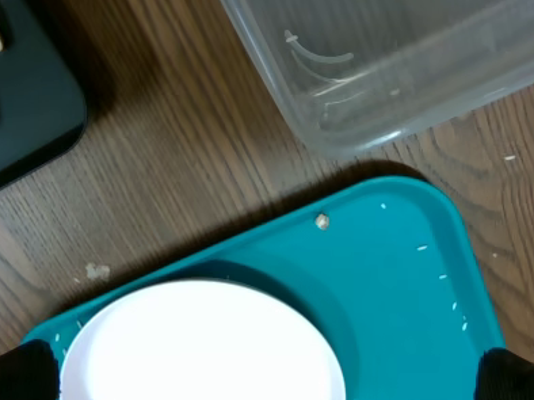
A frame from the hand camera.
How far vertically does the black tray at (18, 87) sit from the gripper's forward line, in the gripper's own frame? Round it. Up by 3 centimeters
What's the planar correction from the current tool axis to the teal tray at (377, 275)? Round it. Right by 7 centimeters / down by 9 centimeters
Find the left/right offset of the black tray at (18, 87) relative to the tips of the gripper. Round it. Left by 14 centimeters
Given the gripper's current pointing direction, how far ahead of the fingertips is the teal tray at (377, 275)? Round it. About 17 centimeters
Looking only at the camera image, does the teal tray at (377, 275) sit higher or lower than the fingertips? Higher
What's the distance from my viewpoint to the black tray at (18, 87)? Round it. About 24 centimeters
